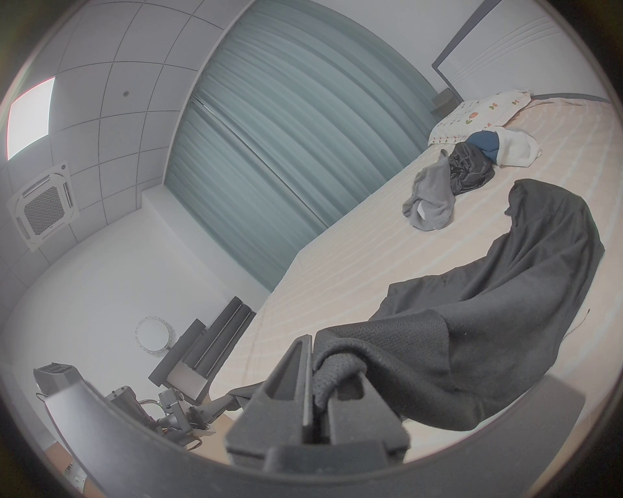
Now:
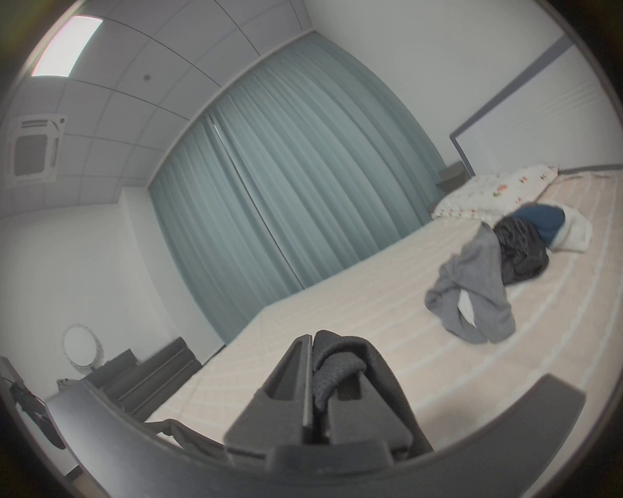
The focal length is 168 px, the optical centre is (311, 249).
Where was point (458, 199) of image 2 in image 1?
[444, 127]
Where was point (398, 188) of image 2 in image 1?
[394, 122]
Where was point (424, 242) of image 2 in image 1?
[417, 169]
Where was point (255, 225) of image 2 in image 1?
[273, 184]
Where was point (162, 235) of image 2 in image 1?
[192, 218]
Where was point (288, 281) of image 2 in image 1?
[313, 225]
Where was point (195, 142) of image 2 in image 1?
[192, 128]
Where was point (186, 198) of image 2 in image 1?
[203, 179]
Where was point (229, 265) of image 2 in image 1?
[260, 224]
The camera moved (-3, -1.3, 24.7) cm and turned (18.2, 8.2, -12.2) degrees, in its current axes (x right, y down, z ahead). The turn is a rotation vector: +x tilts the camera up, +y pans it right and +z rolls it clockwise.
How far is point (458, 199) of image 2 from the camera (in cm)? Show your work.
Match in image 1: (444, 127)
Lens distortion: too large to triangulate
Depth by eye: about 70.6 cm
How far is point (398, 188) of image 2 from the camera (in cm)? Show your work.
Match in image 1: (394, 122)
Lens distortion: too large to triangulate
Depth by eye: about 125.5 cm
